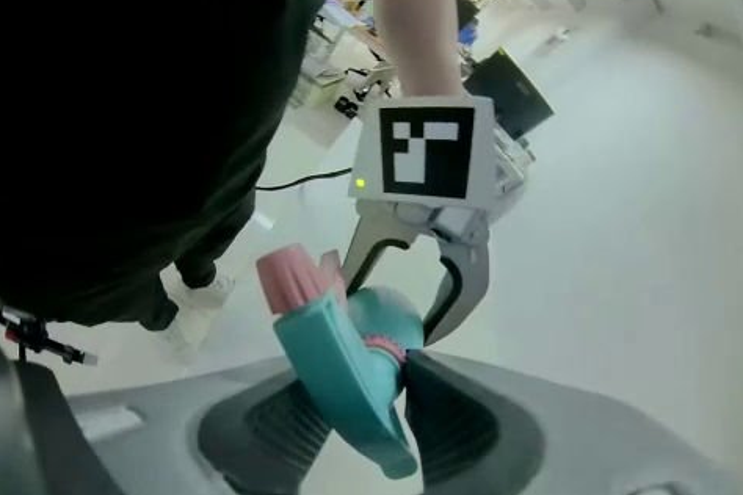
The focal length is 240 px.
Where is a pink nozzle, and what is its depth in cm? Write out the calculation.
Location: (292, 279)
Opposite edges: (293, 245), (306, 303)
Size in pixels = sqrt((306 - 293)**2 + (303 - 245)**2) = 59 px
True size ~ 1.6 cm
Depth = focal length * true size / size in pixels = 240 * 1.6 / 59 = 6.5 cm
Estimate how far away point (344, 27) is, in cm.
101.6
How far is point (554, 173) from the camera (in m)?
1.446
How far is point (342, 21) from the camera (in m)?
1.009
